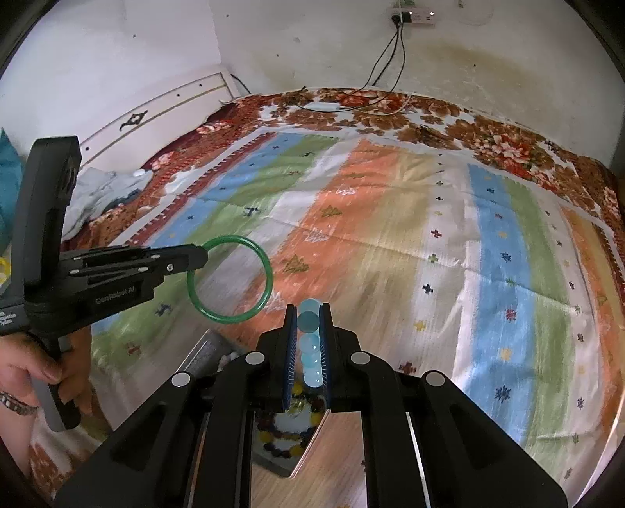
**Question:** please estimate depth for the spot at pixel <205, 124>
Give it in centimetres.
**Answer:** 87.6 centimetres

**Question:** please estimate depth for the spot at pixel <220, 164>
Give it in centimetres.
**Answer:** 62.4 centimetres

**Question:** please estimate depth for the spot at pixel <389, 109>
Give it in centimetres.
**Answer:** 75.7 centimetres

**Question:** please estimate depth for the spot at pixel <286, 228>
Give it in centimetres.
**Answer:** 41.1 centimetres

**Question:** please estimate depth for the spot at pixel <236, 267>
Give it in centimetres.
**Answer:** 35.7 centimetres

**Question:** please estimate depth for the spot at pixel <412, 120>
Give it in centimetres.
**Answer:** 69.3 centimetres

